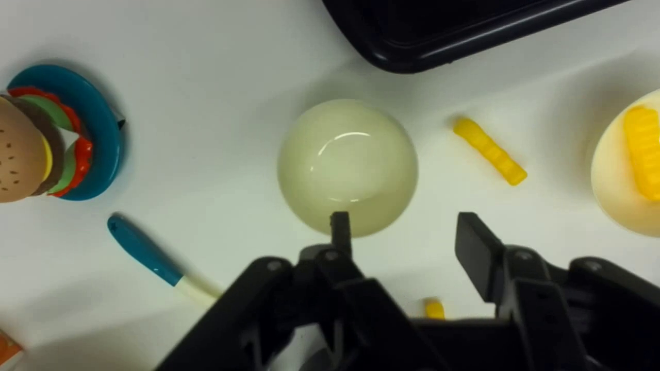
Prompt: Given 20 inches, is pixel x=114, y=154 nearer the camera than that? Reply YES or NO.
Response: YES

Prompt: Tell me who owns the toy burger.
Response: Can't tell from the photo.

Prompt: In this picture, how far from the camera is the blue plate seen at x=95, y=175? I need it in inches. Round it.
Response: about 11 inches

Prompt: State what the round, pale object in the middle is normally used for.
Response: Holding food.

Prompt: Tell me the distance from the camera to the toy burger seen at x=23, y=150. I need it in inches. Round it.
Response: about 9 inches

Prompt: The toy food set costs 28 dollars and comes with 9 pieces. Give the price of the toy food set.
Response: The toy food set costs 28 dollars.

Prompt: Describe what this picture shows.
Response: A black gripper is over a white surface with pale bowls, a toy burger on a teal plate, yellow pieces, a teal-handled utensil and part of a black tray.

